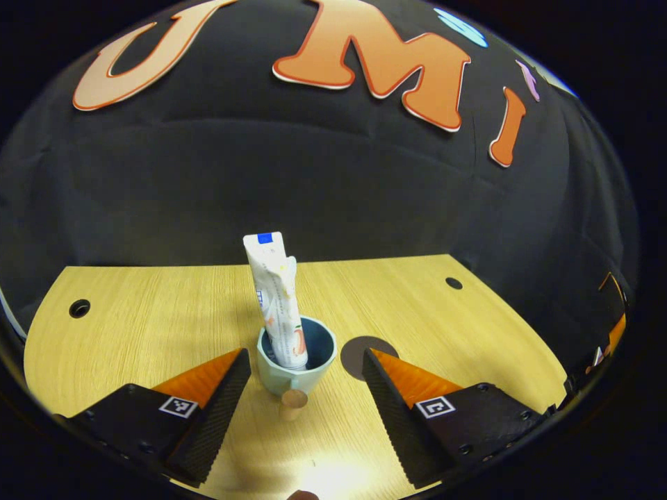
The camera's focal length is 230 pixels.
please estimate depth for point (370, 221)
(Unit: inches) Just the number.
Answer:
18.3
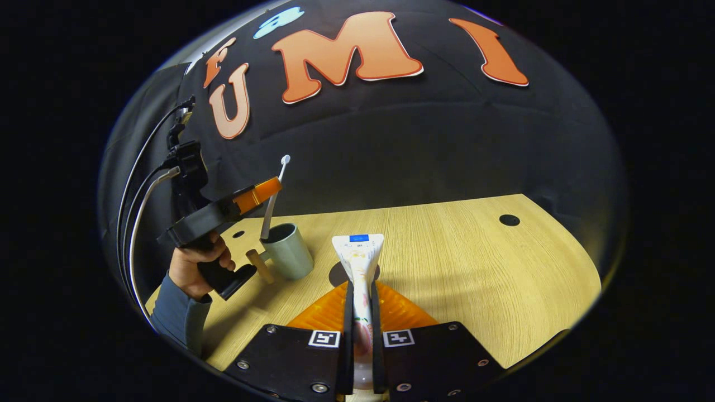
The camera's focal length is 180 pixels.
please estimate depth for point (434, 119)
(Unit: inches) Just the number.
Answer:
12.8
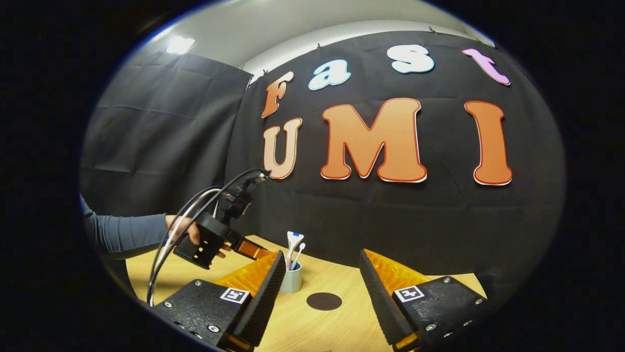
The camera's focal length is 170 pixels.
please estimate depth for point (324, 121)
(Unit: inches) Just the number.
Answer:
23.4
